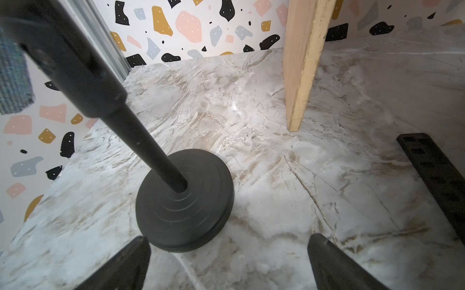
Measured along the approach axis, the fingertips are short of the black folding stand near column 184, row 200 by 7 centimetres.
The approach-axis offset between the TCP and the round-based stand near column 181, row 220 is 5 centimetres.
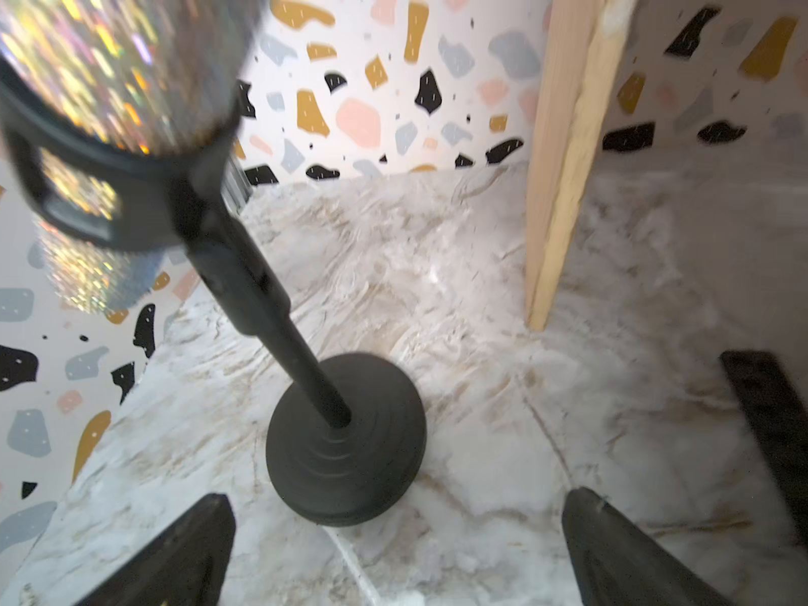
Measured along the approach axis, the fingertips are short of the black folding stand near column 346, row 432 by 10 centimetres.
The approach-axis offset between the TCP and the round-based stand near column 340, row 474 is 8 centimetres.
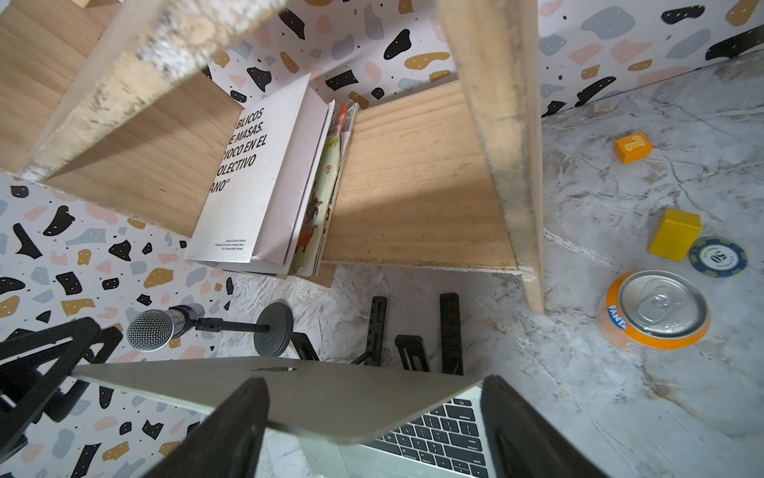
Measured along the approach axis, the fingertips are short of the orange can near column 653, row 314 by 12 centimetres.
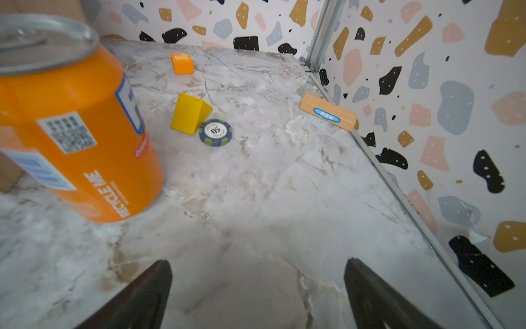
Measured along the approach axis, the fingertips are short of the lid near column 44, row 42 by 3 centimetres.
